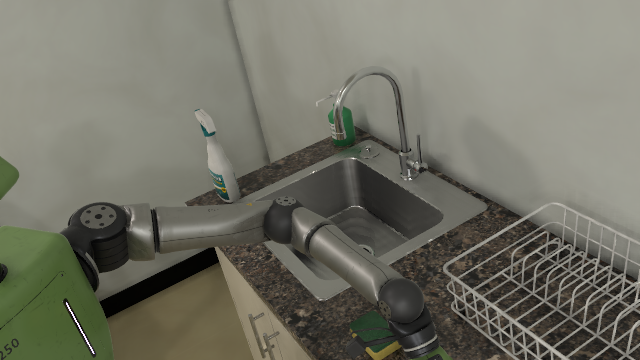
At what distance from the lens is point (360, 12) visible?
173.4 centimetres

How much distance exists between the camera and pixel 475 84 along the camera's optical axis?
1.43 metres

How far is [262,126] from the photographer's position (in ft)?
9.53

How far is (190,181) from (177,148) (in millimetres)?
180

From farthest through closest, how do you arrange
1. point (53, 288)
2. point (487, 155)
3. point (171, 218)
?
point (487, 155), point (171, 218), point (53, 288)

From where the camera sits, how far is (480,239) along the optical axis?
1.44m

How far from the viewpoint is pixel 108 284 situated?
2822 mm

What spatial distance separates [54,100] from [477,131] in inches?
66.99

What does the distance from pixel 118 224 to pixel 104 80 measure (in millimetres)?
1540

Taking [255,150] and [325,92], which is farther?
[255,150]

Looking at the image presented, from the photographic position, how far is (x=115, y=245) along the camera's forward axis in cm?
109.6

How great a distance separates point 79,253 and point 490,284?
2.707ft

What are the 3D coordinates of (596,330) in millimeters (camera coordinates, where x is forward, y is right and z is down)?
(1155, 522, 284)

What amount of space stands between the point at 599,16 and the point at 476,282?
1.925 ft

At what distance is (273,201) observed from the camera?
3.980 ft

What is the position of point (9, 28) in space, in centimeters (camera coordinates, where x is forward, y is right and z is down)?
(223.1, -113.2, -55.2)

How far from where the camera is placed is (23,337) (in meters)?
0.92

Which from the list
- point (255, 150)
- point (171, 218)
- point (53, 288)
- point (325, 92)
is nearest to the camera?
point (53, 288)

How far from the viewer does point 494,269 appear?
4.418 feet

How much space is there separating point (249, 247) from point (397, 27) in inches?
27.31

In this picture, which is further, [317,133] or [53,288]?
[317,133]

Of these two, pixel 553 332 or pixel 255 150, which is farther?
pixel 255 150

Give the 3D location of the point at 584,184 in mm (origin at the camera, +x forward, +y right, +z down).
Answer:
(1264, 546, 9)
